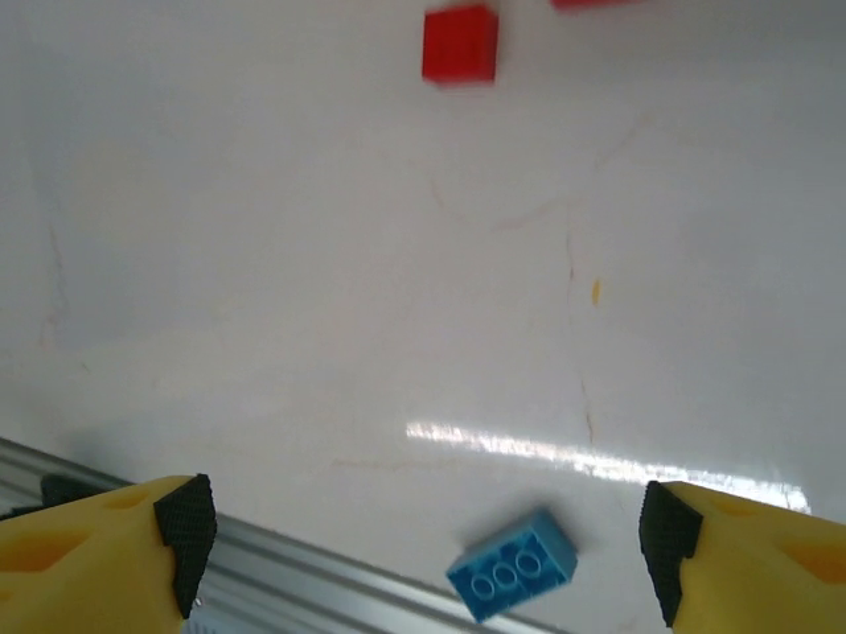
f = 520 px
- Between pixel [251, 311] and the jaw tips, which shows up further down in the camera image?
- the jaw tips
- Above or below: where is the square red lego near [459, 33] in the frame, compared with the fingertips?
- above
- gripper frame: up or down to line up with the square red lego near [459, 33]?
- up
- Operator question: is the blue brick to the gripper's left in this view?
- no
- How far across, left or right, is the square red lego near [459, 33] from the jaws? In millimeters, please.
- 15 mm right
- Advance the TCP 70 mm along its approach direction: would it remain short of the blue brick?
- yes
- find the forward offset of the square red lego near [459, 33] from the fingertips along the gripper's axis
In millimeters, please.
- 209 mm
